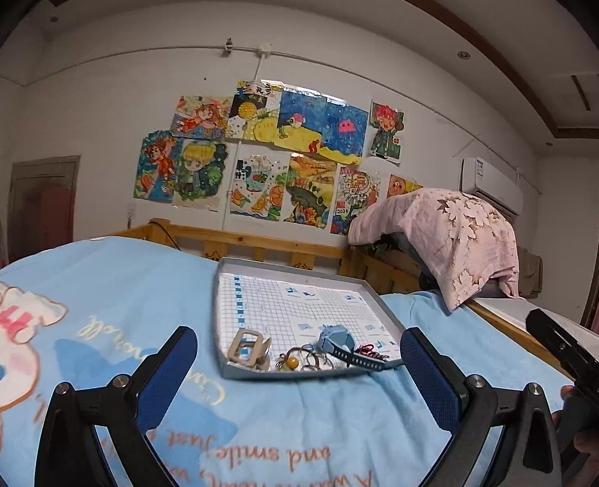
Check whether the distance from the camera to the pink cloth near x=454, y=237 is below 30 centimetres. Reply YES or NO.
NO
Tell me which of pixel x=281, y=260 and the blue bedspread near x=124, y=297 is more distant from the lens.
pixel x=281, y=260
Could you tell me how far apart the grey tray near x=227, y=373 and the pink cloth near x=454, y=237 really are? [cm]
68.0 centimetres
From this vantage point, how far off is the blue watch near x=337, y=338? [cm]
36.4 centimetres
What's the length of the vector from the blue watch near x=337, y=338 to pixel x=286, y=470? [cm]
23.0 centimetres
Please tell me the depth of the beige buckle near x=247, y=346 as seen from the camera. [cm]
30.2 centimetres
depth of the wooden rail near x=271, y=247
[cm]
123.9 centimetres
